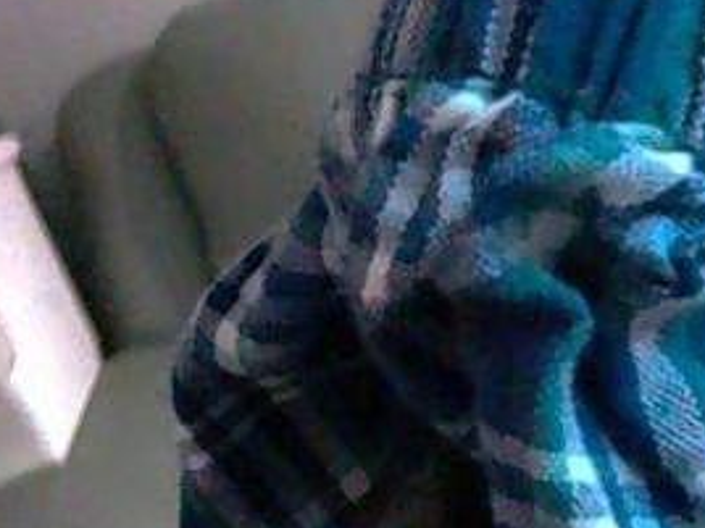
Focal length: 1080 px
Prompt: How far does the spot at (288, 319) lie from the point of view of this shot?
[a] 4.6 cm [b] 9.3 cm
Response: b

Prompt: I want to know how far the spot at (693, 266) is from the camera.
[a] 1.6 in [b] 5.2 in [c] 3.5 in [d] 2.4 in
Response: d

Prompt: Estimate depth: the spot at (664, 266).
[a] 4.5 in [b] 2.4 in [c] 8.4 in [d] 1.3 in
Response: b

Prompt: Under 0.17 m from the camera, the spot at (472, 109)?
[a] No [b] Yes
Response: b

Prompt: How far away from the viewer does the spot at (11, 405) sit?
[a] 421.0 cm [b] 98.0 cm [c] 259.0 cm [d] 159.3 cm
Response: b

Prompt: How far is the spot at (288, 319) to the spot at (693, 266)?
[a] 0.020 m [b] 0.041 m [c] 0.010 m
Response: b

